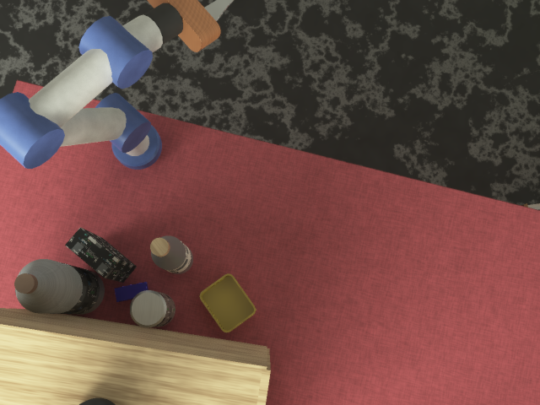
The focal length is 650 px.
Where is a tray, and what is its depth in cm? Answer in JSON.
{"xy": [227, 303], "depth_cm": 127.9}
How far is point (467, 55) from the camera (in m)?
2.191
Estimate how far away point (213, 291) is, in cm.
128.3
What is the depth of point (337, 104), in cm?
216.0
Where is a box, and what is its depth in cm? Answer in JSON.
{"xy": [100, 256], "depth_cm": 113.9}
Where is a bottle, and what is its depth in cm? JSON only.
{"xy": [171, 255], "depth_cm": 111.9}
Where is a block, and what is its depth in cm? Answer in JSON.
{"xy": [130, 291], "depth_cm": 127.0}
